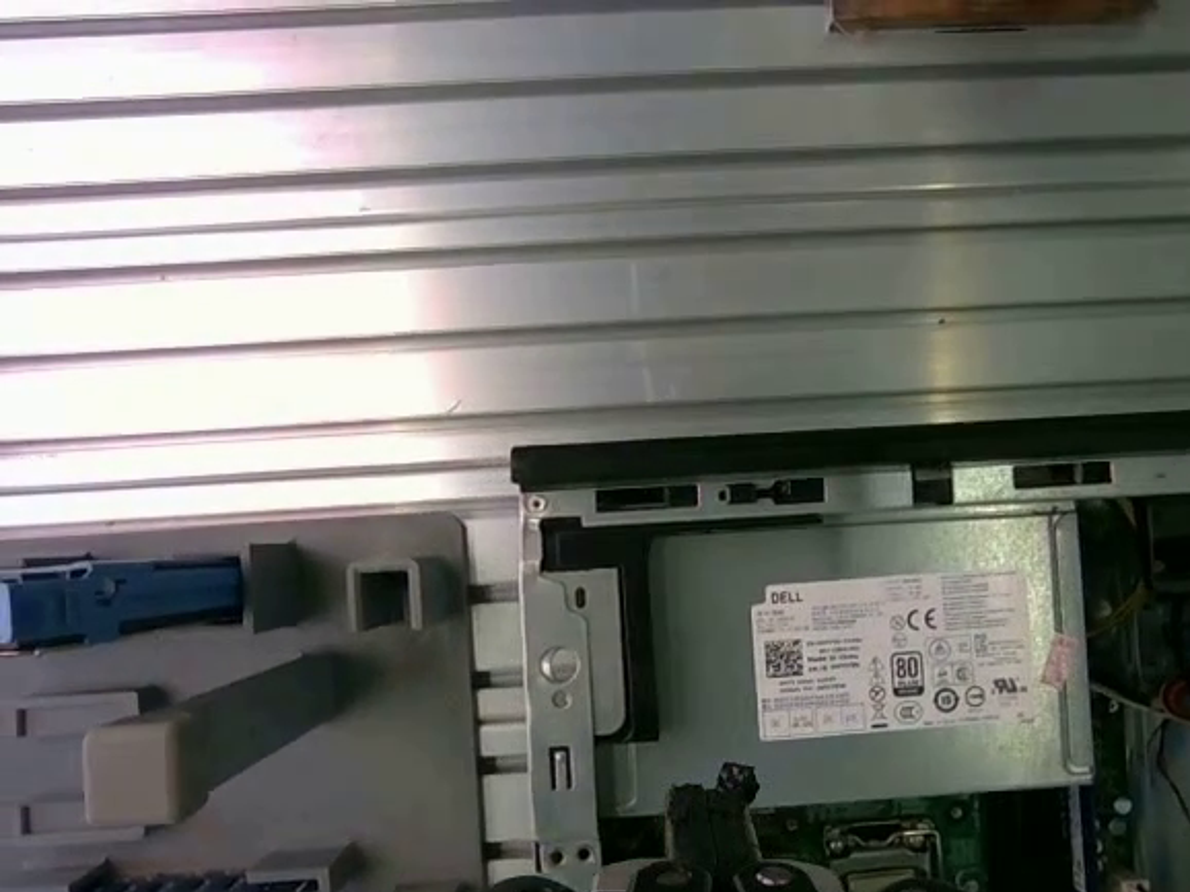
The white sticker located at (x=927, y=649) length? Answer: around 0.077 m
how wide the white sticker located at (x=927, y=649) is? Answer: around 0.042 m
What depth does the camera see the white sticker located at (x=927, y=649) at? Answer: around 0.224 m
